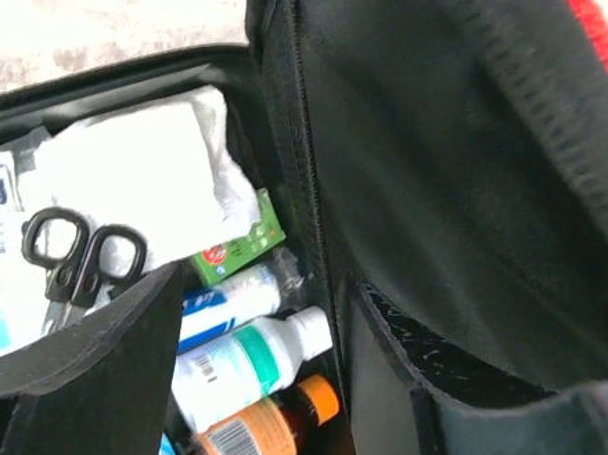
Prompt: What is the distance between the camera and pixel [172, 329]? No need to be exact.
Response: About 14 centimetres.

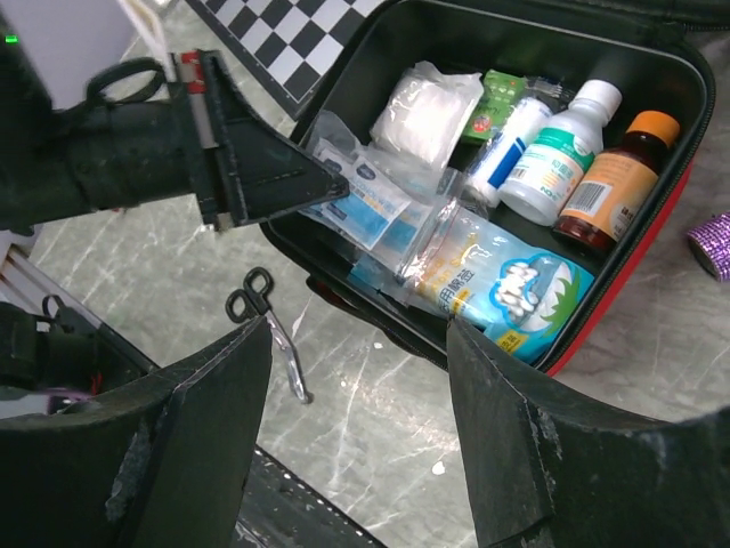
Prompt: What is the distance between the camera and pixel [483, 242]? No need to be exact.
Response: About 34 centimetres.

